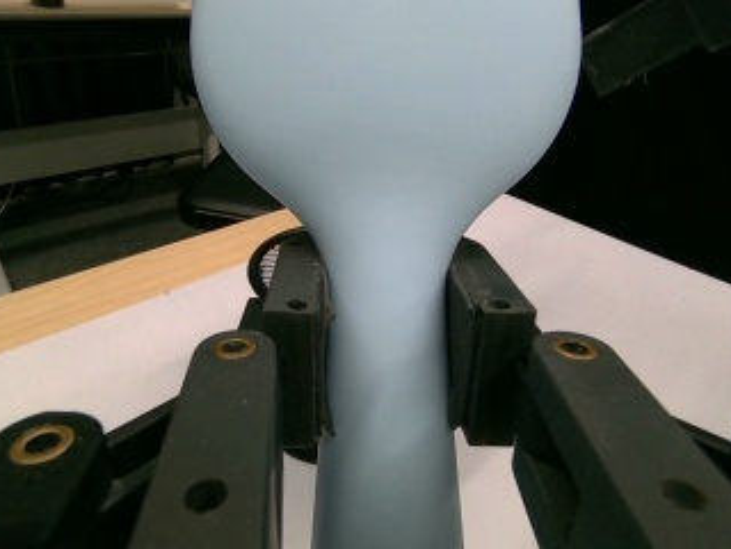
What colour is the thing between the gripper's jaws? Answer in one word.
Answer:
Blue
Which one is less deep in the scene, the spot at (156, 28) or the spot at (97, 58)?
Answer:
the spot at (156, 28)
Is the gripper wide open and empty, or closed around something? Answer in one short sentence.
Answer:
The gripper is closed around something.
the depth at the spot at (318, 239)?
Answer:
9.9 cm
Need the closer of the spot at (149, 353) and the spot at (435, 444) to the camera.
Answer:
the spot at (435, 444)
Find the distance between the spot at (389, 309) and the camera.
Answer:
9.2 cm
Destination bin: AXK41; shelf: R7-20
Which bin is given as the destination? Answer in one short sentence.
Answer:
The destination bin is AXK41.
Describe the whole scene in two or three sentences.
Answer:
A black gripper holds a smooth, pale blue object with a wide rounded end and a narrower handle-like part. Behind it, a round black mesh item is partly hidden on a white surface with a wooden strip along the left. The background is dark, with some furniture visible at the upper left.
